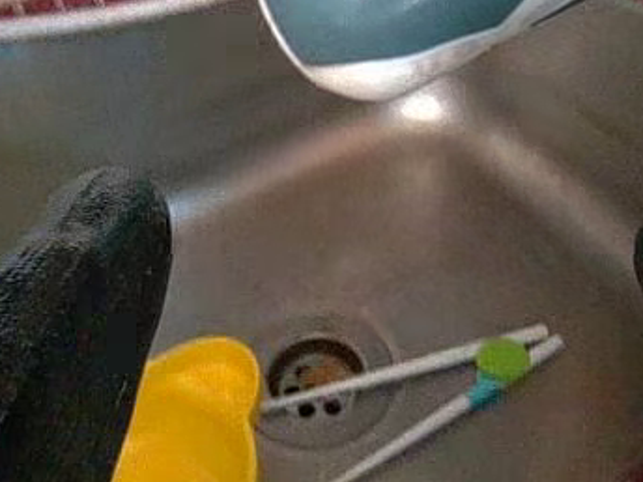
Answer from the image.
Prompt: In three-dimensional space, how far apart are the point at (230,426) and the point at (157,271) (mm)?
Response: Just about 227 mm.

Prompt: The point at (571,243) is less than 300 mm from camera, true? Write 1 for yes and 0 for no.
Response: 0

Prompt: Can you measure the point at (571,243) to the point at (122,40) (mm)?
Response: Roughly 271 mm.

